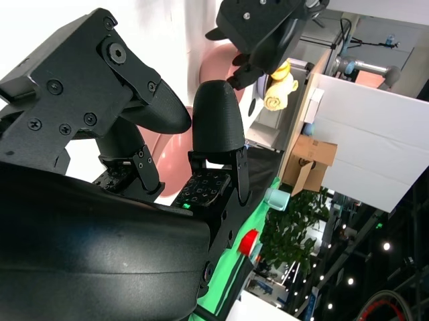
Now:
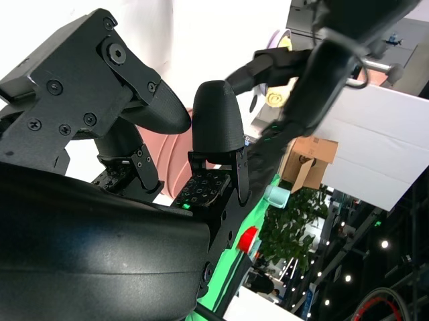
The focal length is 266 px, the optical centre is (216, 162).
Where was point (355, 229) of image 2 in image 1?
[357, 231]
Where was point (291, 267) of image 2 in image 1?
[293, 271]
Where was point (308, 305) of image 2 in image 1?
[310, 310]
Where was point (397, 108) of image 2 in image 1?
[395, 110]
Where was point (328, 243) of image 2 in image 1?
[329, 246]
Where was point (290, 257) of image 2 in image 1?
[292, 261]
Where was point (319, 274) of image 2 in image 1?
[321, 278]
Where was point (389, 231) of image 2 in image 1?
[391, 233]
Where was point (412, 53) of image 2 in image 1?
[409, 55]
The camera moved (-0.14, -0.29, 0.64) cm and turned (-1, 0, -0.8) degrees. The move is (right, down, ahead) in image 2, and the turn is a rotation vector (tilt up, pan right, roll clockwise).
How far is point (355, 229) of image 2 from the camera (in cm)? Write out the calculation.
Same point in image 1: (357, 231)
Lens distortion: small
With the camera's turn undone = (357, 231) rotated by (1, 0, 0.8) degrees = (355, 228)
Shift in y = 228 - 229 = -1 px, too small to triangulate
Depth by eye ~ 414.8 cm
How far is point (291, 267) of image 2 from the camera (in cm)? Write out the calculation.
Same point in image 1: (293, 271)
Lens distortion: small
With the camera's turn undone = (293, 271) rotated by (1, 0, 0.8) degrees = (291, 267)
Shift in x = 291 - 291 = 0 px, too small to triangulate
Depth by eye ~ 446.5 cm
